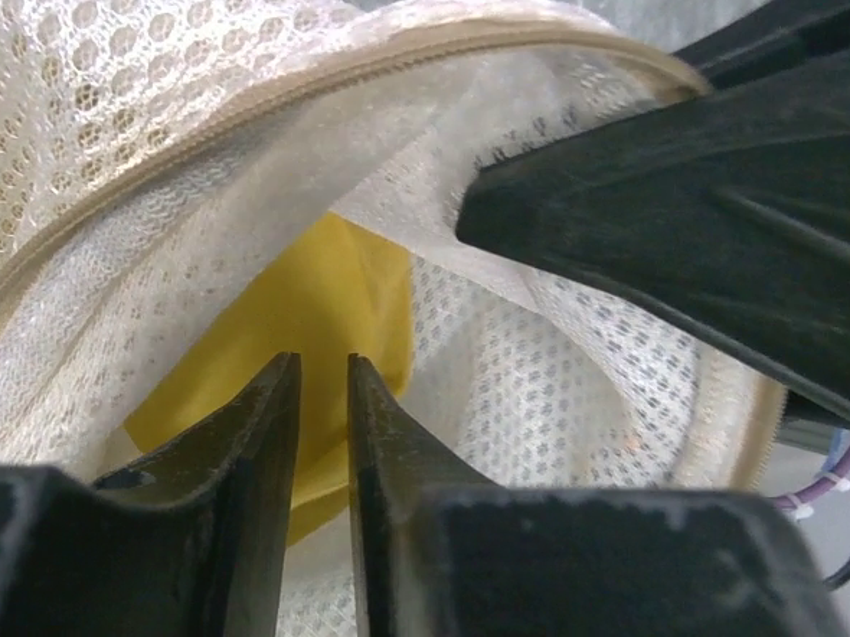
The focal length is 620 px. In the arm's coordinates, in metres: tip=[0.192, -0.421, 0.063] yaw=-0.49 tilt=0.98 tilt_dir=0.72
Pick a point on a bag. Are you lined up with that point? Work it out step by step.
Bag: pixel (59, 131)
Going straight down, the gripper lands at: (312, 365)
Error right in the picture ≈ -0.059 m
Error up in the picture ≈ 0.041 m
Picture right, in the arm's axes = (cos(yaw), sin(yaw)) = (cos(-0.49), sin(-0.49)) = (0.882, -0.471)
Picture up, in the arm's axes = (-sin(yaw), cos(yaw)) = (0.471, 0.882)
Move = error right × picture right + error up × picture up = -0.059 × (0.882, -0.471) + 0.041 × (0.471, 0.882) = (-0.033, 0.064) m
Target = tip + move = (0.192, -0.421) + (-0.033, 0.064) = (0.159, -0.357) m
Length of the move = √((-0.033)² + 0.064²) = 0.072 m
Lined up (within 0.02 m)? 0.072 ≥ 0.02, so no
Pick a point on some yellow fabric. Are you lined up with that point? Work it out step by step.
Yellow fabric: pixel (321, 309)
Going straight down, the gripper lands at: (312, 365)
Error right in the picture ≈ 0.002 m
Error up in the picture ≈ 0.013 m
Picture right, in the arm's axes = (cos(yaw), sin(yaw)) = (cos(-0.49), sin(-0.49)) = (0.882, -0.471)
Picture up, in the arm's axes = (-sin(yaw), cos(yaw)) = (0.471, 0.882)
Move = error right × picture right + error up × picture up = 0.002 × (0.882, -0.471) + 0.013 × (0.471, 0.882) = (0.008, 0.011) m
Target = tip + move = (0.192, -0.421) + (0.008, 0.011) = (0.200, -0.410) m
Length of the move = √(0.008² + 0.011²) = 0.014 m
Lined up (within 0.02 m)? 0.014 < 0.02, so yes
